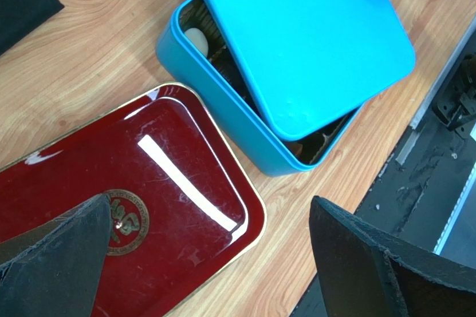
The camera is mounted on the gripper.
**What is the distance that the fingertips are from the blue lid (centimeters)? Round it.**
25 cm

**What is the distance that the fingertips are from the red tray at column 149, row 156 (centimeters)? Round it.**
19 cm

